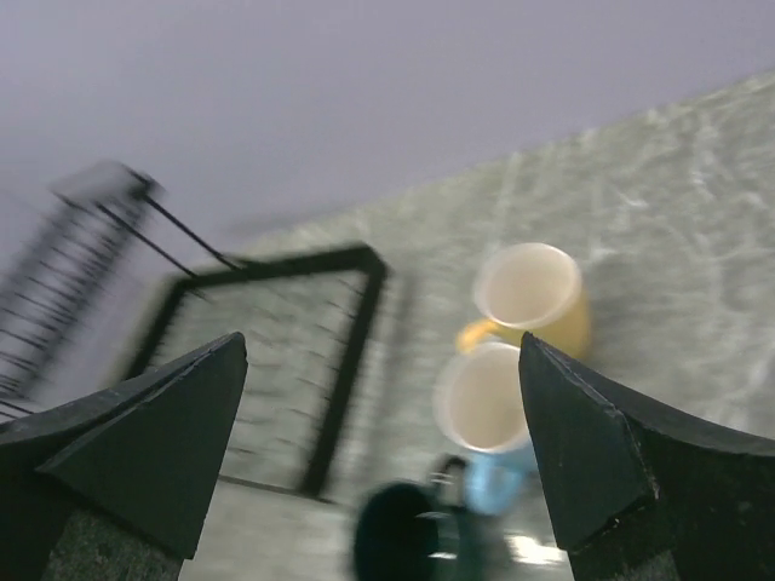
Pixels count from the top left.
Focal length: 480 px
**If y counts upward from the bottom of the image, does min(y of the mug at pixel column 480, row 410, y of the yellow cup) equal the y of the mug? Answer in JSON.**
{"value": "yes"}

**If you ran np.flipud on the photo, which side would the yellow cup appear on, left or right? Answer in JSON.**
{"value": "right"}

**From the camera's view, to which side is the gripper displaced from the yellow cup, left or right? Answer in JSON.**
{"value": "left"}

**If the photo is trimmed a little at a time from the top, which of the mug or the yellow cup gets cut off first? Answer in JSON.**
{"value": "the yellow cup"}

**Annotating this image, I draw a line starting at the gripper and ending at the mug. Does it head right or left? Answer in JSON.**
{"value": "right"}

